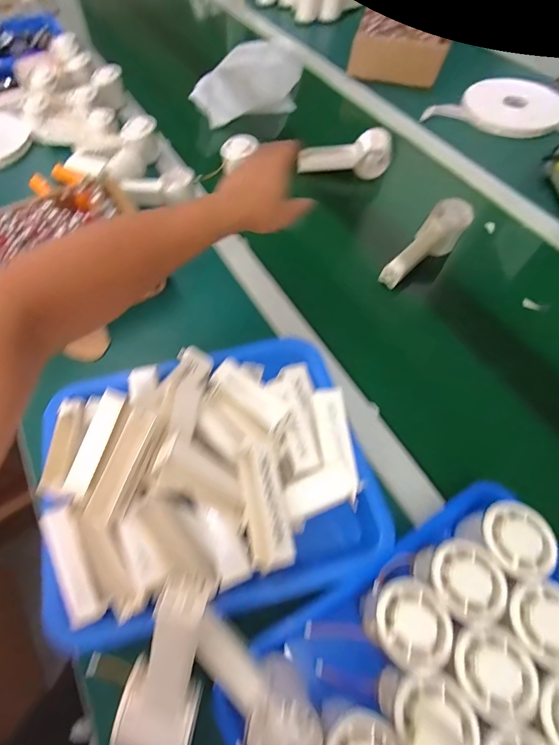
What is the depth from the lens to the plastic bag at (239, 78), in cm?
75.4
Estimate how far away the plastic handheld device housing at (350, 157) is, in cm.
64.9
